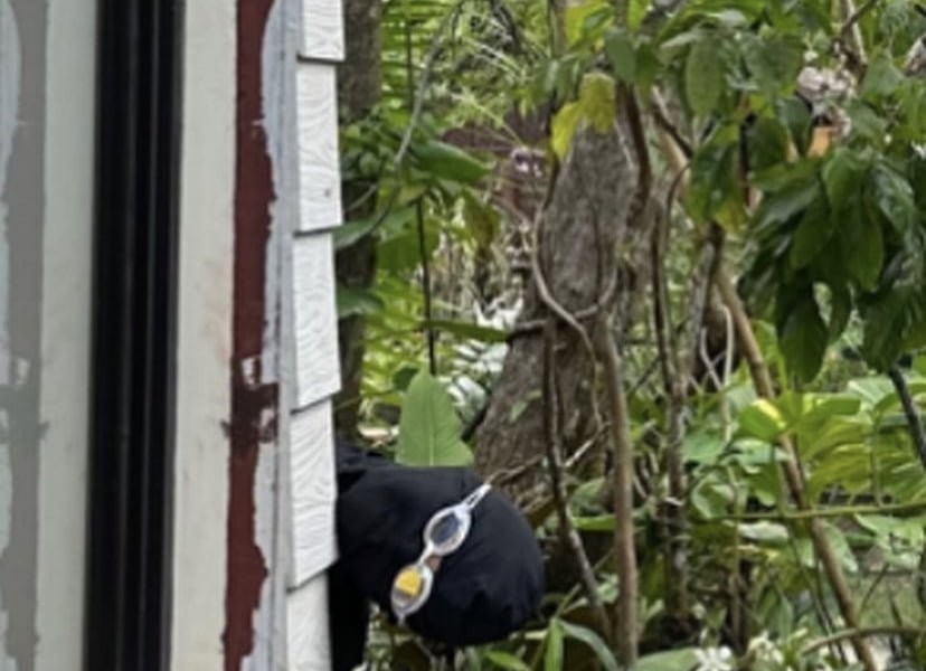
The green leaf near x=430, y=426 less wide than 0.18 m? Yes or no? Yes.
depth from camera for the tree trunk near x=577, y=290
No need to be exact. 4.1 m.
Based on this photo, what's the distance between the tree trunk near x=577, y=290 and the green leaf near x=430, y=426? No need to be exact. 0.8 m.
